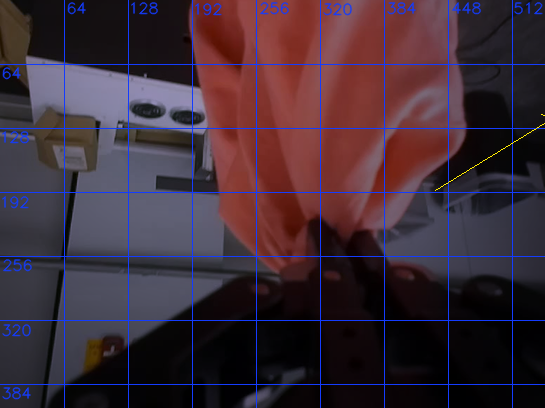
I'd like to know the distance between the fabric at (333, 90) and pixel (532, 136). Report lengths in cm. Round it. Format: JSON {"answer_cm": 331}
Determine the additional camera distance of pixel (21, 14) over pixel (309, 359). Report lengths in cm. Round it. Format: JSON {"answer_cm": 164}
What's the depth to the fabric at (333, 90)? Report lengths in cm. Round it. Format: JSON {"answer_cm": 15}
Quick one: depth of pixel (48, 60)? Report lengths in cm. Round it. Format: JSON {"answer_cm": 159}
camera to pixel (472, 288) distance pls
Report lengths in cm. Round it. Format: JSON {"answer_cm": 12}
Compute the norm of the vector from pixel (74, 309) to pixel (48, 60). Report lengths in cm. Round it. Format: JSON {"answer_cm": 117}
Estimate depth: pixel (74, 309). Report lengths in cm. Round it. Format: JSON {"answer_cm": 227}
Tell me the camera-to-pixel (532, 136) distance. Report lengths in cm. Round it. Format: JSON {"answer_cm": 308}
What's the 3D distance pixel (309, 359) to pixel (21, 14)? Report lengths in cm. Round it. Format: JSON {"answer_cm": 200}
